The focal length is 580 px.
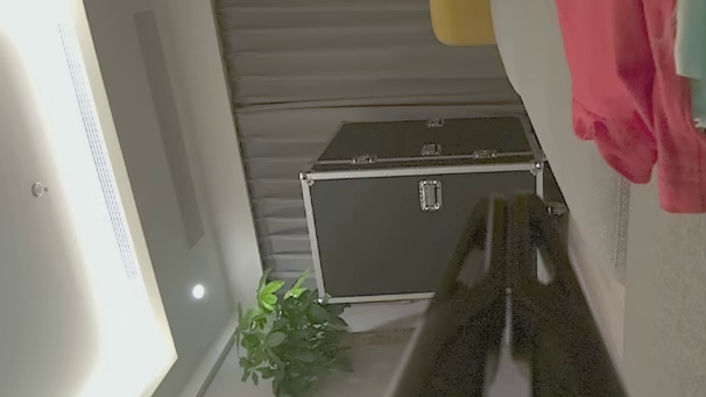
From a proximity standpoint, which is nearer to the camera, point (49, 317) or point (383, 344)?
point (49, 317)

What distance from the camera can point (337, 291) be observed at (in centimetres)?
305.0

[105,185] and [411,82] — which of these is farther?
[411,82]

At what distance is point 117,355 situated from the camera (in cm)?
324.7

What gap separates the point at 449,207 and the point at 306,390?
1.585 metres

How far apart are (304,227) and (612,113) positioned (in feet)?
13.295

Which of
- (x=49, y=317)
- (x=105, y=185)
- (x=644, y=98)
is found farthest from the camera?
(x=105, y=185)

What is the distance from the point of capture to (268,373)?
3614 mm

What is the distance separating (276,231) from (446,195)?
1.817 metres

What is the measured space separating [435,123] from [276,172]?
1.231 m

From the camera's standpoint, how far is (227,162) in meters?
4.127

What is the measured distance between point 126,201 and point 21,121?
25.97 inches

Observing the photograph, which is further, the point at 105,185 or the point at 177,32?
the point at 177,32

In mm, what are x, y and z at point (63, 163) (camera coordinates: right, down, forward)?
(-1251, -164, 2931)

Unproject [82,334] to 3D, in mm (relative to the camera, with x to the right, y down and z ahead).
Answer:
(-1187, 611, 2996)

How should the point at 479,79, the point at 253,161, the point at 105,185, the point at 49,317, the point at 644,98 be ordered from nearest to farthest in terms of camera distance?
the point at 644,98 < the point at 49,317 < the point at 105,185 < the point at 479,79 < the point at 253,161

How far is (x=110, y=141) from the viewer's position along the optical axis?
10.342ft

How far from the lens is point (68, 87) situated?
9.741ft

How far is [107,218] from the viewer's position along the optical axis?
321.2 centimetres

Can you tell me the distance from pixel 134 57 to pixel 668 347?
141.97 inches

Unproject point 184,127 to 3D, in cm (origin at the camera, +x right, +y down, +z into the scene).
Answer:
(-103.2, -46.0, 400.8)

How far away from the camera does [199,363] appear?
411.5 centimetres

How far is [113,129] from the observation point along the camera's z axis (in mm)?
3178
